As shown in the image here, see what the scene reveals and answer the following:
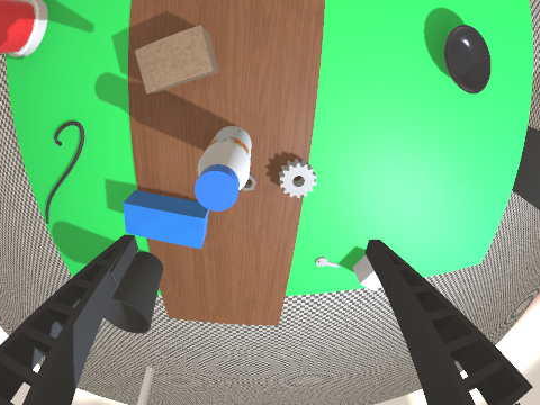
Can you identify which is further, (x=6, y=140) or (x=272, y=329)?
(x=272, y=329)

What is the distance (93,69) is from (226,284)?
37.0 centimetres

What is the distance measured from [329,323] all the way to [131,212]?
1.609m

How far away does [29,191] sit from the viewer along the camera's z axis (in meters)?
0.950

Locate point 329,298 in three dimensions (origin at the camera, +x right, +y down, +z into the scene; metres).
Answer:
(0.363, 0.582, 1.394)

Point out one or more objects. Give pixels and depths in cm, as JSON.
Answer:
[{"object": "nut", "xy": [252, 185], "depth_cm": 29.1}, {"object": "box", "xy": [177, 60], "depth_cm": 18.9}, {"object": "block", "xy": [165, 218], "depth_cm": 27.6}, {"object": "bottle", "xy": [219, 177], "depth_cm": 15.8}, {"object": "key", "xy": [324, 262], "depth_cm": 36.8}, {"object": "cup", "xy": [136, 295], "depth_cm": 26.5}]

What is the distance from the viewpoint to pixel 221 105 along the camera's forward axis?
25.5cm

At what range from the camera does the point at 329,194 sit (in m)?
0.316

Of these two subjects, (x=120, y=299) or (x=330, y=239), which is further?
(x=330, y=239)

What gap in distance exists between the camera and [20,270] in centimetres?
124.8

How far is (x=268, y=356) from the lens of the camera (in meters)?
1.714

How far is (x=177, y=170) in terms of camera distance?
0.943 ft

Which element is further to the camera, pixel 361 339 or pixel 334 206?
pixel 361 339

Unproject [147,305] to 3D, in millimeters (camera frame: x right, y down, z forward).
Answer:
(-157, 134, 273)

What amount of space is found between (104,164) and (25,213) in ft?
4.981

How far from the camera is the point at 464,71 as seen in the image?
0.766 feet

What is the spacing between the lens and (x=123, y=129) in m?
0.259

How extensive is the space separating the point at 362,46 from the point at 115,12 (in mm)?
294
